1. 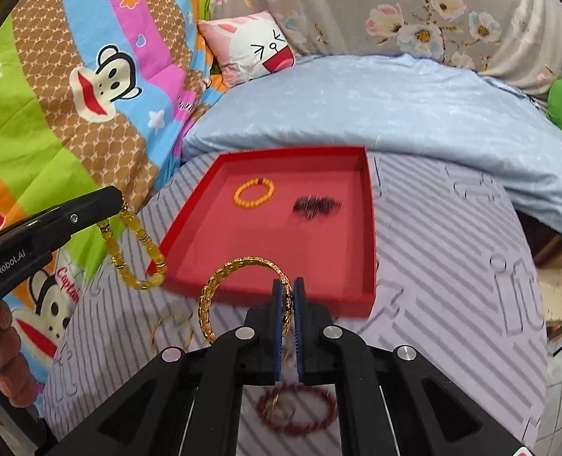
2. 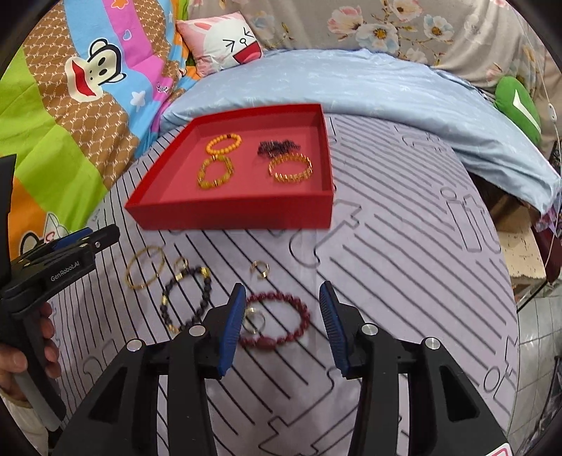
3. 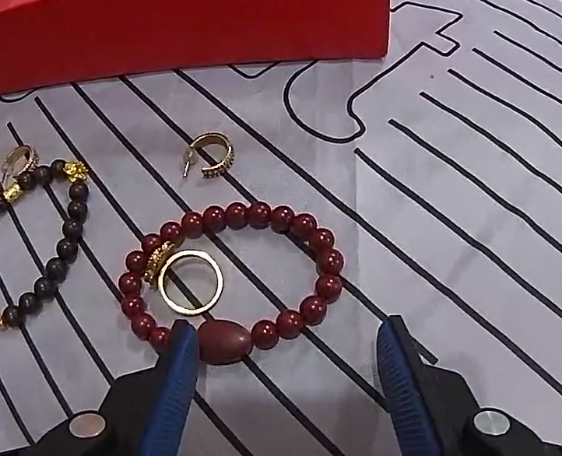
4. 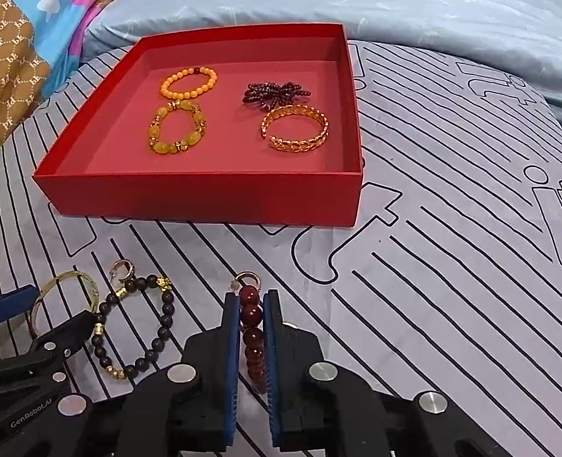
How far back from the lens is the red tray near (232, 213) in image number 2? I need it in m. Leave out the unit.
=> 0.209
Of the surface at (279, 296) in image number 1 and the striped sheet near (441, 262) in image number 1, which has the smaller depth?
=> surface at (279, 296) in image number 1
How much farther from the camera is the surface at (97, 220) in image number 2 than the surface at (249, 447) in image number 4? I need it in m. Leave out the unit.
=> 0.129
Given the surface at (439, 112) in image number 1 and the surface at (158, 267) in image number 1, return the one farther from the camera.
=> surface at (439, 112) in image number 1
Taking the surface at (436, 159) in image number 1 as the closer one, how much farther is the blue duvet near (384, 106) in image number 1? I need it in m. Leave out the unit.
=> 0.104
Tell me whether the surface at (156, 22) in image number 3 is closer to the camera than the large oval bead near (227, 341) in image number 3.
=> No
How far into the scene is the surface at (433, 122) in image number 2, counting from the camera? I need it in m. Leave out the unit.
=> 0.331
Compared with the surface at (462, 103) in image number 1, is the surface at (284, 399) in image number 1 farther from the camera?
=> No
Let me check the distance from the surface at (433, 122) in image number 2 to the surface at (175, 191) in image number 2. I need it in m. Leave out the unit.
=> 0.513
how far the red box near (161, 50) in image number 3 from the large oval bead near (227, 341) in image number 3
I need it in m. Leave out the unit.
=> 0.123
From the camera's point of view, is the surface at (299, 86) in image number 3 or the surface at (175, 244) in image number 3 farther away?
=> surface at (299, 86) in image number 3
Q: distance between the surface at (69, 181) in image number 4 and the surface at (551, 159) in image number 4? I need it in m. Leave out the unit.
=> 0.426
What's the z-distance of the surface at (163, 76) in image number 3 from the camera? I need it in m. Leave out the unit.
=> 0.200
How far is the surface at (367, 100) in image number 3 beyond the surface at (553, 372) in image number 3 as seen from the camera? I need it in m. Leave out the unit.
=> 0.057
